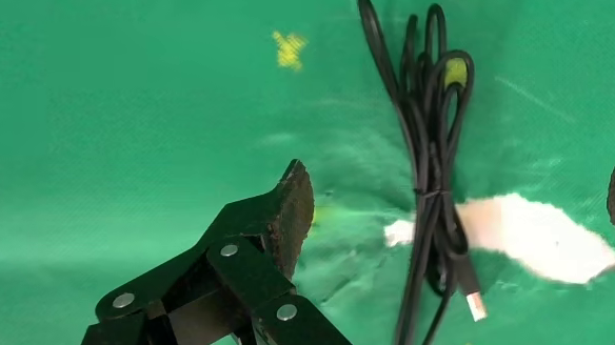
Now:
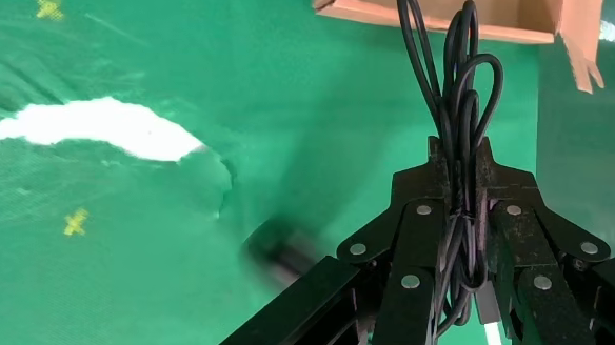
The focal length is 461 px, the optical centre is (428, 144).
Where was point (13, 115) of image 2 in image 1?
[407, 216]
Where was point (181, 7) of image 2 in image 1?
[612, 63]
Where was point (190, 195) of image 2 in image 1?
[599, 334]
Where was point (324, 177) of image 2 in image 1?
out of view
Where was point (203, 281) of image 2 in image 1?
out of view
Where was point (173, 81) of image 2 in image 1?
[593, 169]
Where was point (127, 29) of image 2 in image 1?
[545, 97]
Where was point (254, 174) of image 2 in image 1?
out of view
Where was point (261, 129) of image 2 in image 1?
out of view
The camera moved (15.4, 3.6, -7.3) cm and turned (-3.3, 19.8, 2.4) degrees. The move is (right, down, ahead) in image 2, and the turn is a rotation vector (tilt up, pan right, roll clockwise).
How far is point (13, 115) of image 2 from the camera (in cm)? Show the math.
In image 1: (407, 216)
Lens distortion: small
Corrected for the turn = (407, 216) rotated by (3.3, -19.8, -2.4) degrees = (242, 198)
Parallax in x = 242 - 13 = 229 px
Pixels from centre = 242 - 428 = -186 px
Depth = (focal length · move right - pixels from centre · move ahead) / parallax = (461 · 15.4 - (-186) · (-7.3)) / 229 = (7099.4 - 1357.8) / 229 = 5741.6 / 229 = 25.1 cm
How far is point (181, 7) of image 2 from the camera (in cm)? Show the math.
In image 1: (612, 63)
Lens distortion: small
Corrected for the turn = (612, 63) rotated by (3.3, -19.8, -2.4) degrees = (441, 38)
Parallax in x = 441 - 181 = 260 px
Pixels from centre = 441 - 428 = 13 px
Depth = (focal length · move right - pixels from centre · move ahead) / parallax = (461 · 15.4 - 13 · (-7.3)) / 260 = (7099.4 - (-94.9)) / 260 = 7194.3 / 260 = 27.7 cm
